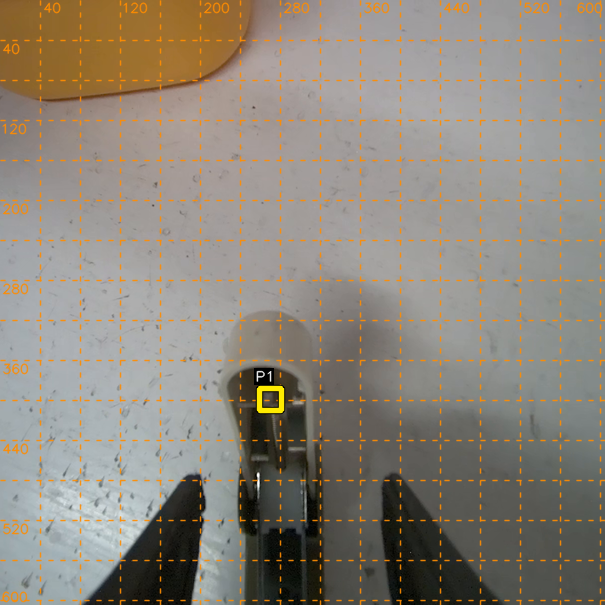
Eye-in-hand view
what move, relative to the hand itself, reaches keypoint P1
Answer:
In the end effector's own frame, reaching keypoint P1 takes a move of 0 centimetres left, 3 centimetres up and 0 centimetres back.
